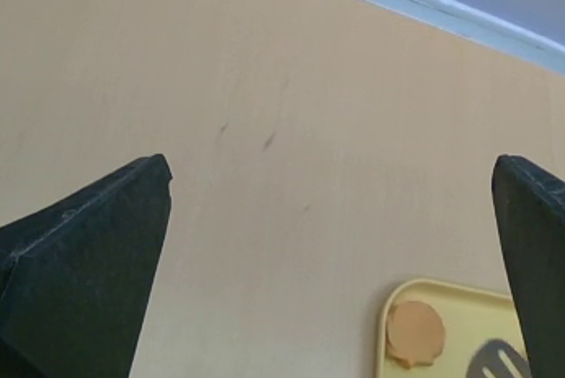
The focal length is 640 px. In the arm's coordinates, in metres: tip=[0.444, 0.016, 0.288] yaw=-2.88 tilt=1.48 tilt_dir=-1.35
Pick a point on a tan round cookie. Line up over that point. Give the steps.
Tan round cookie: at (413, 324)
Spot straight below the gripper: (154, 369)
Gap right in the image ~ 0.162 m
Gap up in the image ~ 0.036 m
Image right, in the arm's axes = (cos(yaw), sin(yaw)) = (cos(-2.88), sin(-2.88)) = (-0.966, -0.259)
Image up, in the arm's axes = (-sin(yaw), cos(yaw)) = (0.259, -0.966)
Move = gap right * image right + gap up * image up = 0.162 * (-0.966, -0.259) + 0.036 * (0.259, -0.966) = (-0.147, -0.077) m
Goal = tip + move = (0.444, 0.016) + (-0.147, -0.077) = (0.297, -0.061) m
Distance to move = sqrt((-0.147)**2 + (-0.077)**2) = 0.166 m
Already lined up (within 0.02 m)? 0.166 >= 0.02, so no
